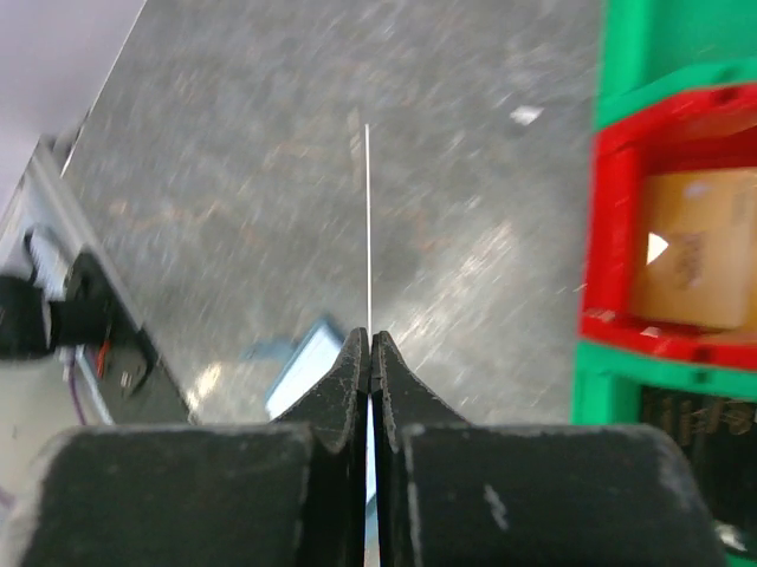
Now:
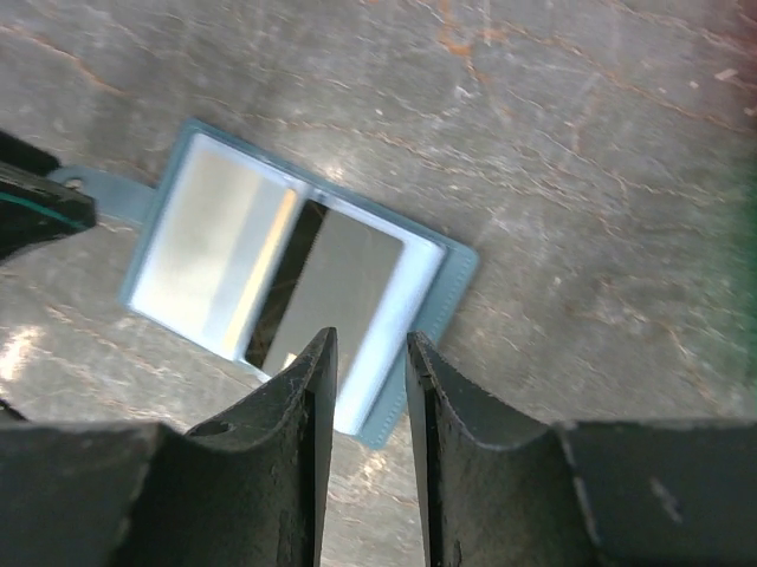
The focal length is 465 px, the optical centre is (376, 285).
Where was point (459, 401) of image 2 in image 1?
on the gripper
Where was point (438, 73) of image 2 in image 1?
[411, 260]
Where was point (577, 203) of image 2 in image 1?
[481, 353]
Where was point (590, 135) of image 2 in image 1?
[493, 311]
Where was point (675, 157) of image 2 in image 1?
[546, 335]
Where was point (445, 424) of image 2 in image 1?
on the gripper
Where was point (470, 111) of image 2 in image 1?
[425, 285]
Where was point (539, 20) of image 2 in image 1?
[470, 236]
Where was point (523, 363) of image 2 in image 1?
hidden
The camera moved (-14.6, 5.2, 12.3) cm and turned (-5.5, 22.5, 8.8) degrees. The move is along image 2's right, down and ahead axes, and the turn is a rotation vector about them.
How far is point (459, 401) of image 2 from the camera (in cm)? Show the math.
Match in image 1: it moves with the camera, so can't triangulate
Depth by eye ~ 8.8 cm
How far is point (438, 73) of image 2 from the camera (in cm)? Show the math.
Match in image 1: (411, 260)
Lens distortion: small
Corrected for the turn = (411, 260) rotated by (5.5, -22.5, -8.8) degrees = (215, 221)
Shift in x = 215 - 438 = -223 px
Pixels from centre = 215 - 376 = -161 px
Depth = (focal length * move right - pixels from centre * move ahead) / shift = (465 * (-14.6) - (-161) * 12.3) / (-223) = (-6789 - (-1980.3)) / (-223) = -4808.7 / (-223) = 21.6 cm
